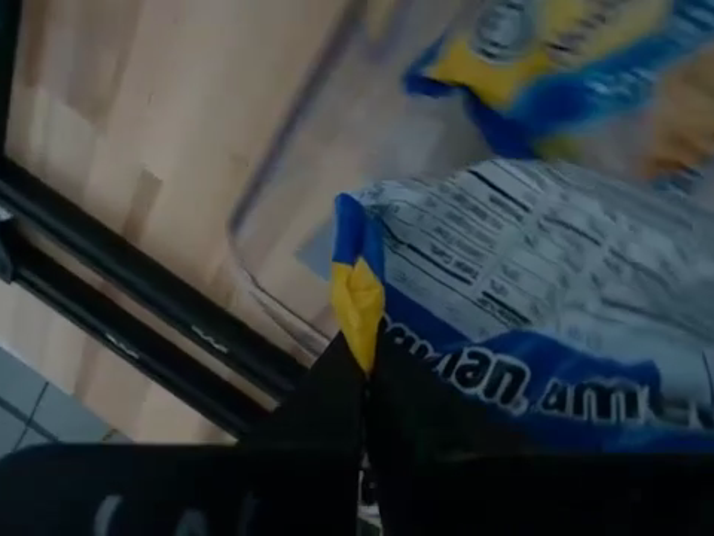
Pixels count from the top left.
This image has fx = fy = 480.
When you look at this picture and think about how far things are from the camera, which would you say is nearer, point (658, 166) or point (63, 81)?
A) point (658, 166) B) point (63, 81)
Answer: A)
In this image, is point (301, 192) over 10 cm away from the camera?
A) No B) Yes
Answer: B)
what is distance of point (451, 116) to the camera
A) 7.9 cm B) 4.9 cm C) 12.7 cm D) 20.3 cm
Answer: D)
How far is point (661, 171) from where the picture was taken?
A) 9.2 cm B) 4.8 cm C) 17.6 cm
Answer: C)
